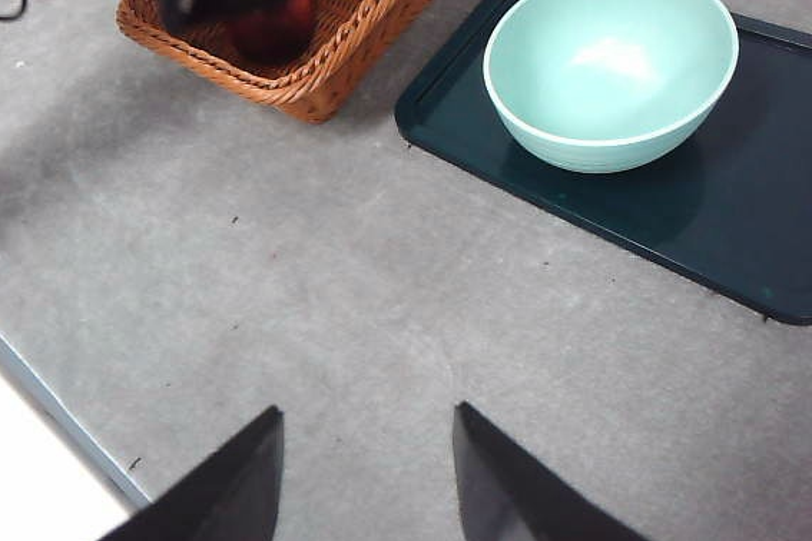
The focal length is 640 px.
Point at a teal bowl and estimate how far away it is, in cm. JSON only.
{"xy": [609, 62], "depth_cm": 37.7}
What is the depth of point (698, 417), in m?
0.29
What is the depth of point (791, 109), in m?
0.35
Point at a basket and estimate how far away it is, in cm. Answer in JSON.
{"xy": [361, 19], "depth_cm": 38.1}
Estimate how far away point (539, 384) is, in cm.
31.7
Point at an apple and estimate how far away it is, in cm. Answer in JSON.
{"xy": [275, 33], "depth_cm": 42.9}
